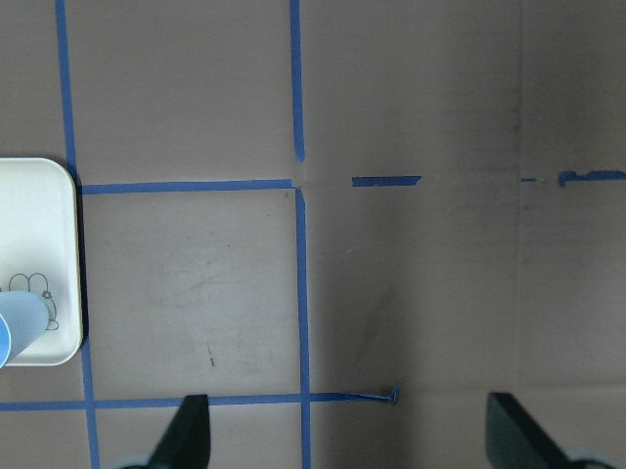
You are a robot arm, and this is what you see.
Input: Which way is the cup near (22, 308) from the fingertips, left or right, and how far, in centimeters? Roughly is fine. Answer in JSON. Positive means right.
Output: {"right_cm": -30}
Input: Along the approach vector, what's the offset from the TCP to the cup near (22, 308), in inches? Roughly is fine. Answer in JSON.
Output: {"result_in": 11}
